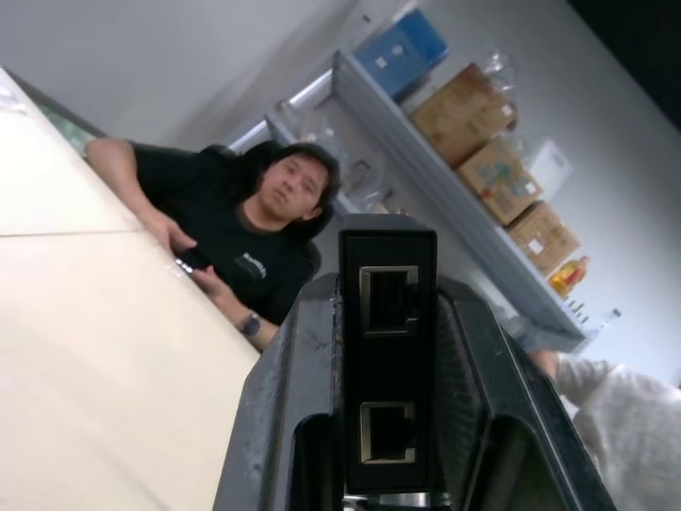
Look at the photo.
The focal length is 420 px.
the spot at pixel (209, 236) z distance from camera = 95.7 cm.
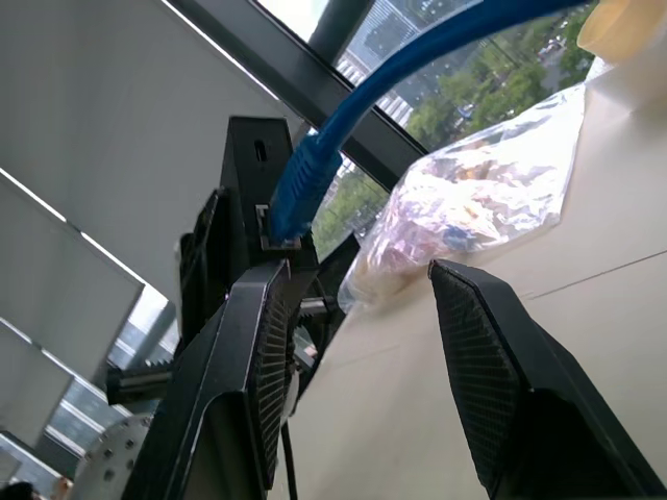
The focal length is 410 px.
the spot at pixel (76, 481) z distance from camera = 21.8 cm.
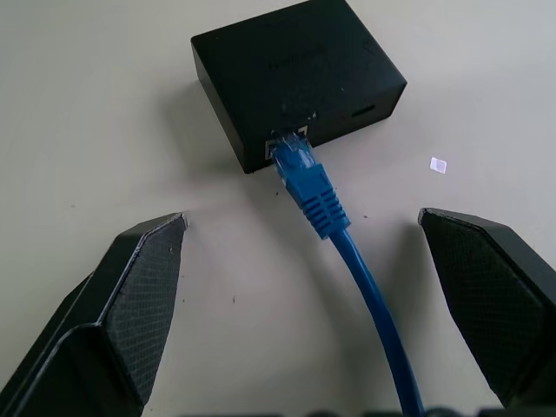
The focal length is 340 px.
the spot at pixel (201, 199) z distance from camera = 10.9 cm.
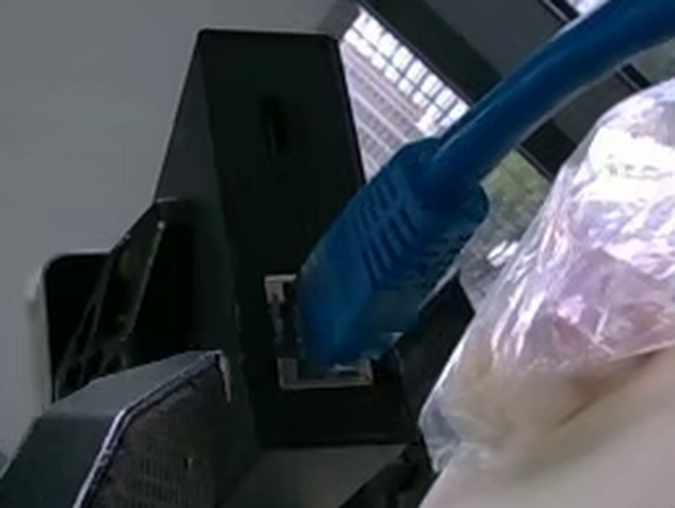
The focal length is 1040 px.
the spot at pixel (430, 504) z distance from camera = 64.8 cm.
